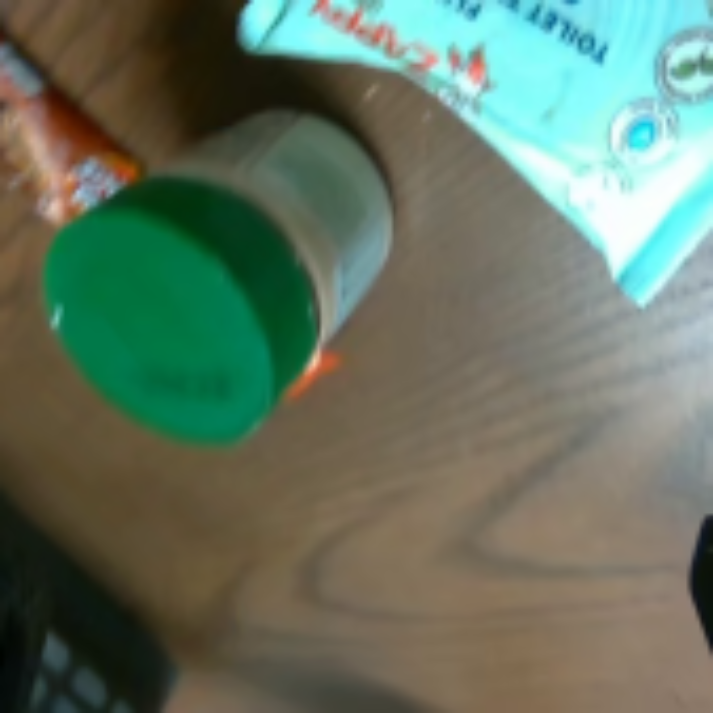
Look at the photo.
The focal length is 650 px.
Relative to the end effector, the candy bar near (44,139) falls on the left.
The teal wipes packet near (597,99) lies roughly 4.4 inches from the fingertips.
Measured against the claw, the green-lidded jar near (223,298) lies left.
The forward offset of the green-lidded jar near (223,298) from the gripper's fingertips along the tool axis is 2.5 inches.
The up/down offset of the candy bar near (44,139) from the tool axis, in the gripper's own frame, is 1.8 inches up.
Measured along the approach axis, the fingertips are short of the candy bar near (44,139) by 6.7 inches.
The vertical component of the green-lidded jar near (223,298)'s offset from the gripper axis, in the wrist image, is 0.9 inches up.
